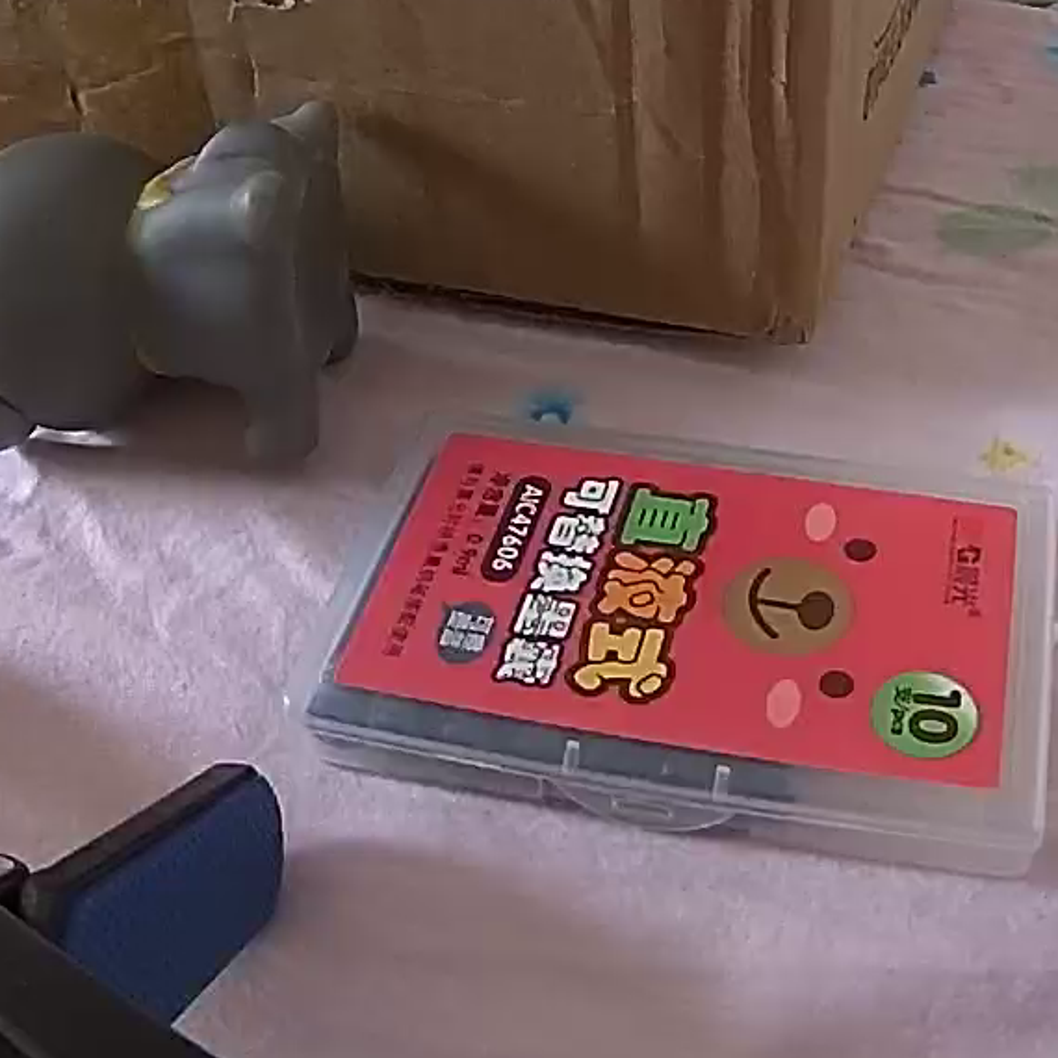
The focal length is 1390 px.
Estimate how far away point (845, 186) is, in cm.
20.3
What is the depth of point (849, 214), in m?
0.208
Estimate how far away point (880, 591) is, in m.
0.167
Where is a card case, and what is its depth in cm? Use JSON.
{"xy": [689, 648], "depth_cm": 16.0}
